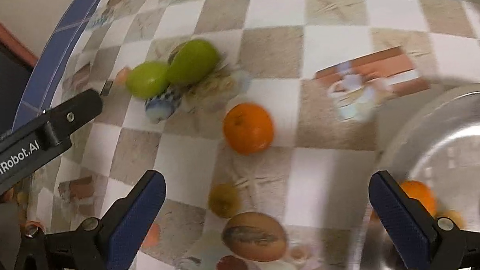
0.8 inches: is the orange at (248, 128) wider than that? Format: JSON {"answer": true}
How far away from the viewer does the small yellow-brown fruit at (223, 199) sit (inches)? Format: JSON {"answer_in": 6.7}
